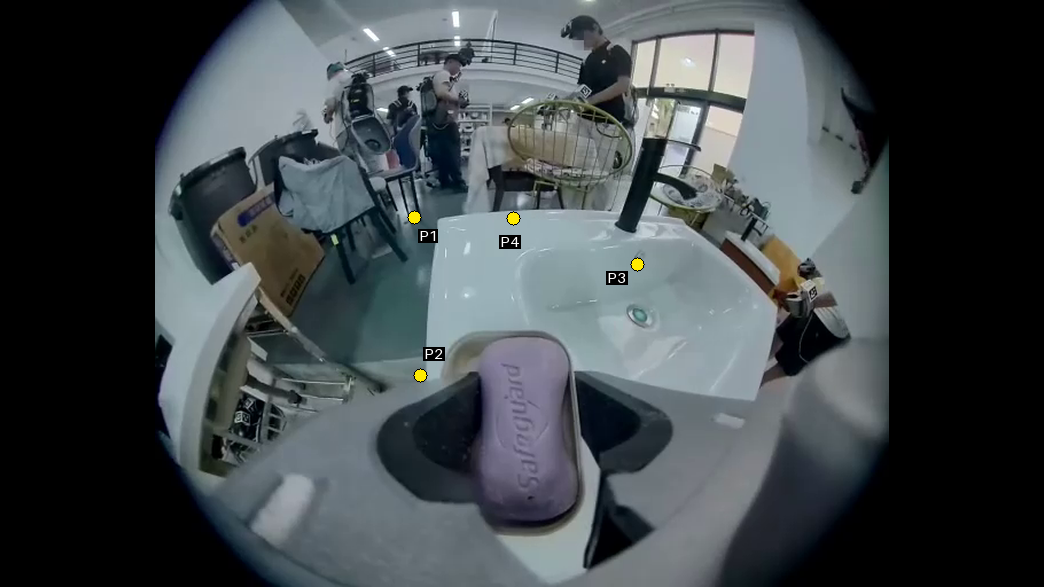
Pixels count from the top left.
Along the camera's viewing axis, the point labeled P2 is 63.4 cm out.
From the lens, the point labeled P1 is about 128.2 cm away.
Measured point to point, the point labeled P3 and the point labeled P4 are 25.7 cm apart.
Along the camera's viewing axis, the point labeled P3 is 31.0 cm out.
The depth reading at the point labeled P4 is 27.8 cm.
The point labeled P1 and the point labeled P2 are 128.2 cm apart.
